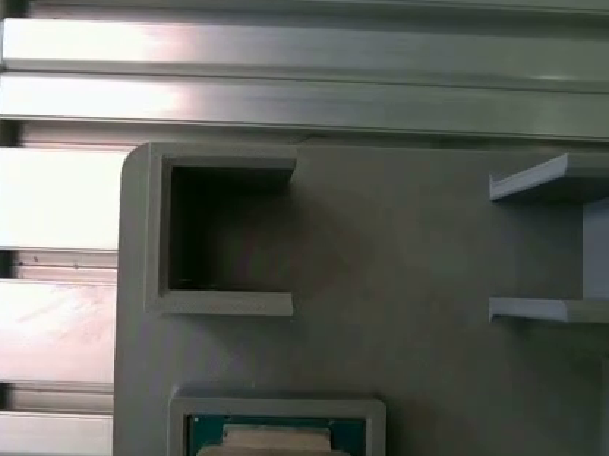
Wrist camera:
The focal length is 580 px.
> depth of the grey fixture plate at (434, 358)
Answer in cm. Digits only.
17.0
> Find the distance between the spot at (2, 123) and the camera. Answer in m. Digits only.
0.171
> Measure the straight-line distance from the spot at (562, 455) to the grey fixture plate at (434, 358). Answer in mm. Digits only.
47
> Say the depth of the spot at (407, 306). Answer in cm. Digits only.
17.1
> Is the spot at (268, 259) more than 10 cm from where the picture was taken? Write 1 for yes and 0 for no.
1
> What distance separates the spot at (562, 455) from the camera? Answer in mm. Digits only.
172
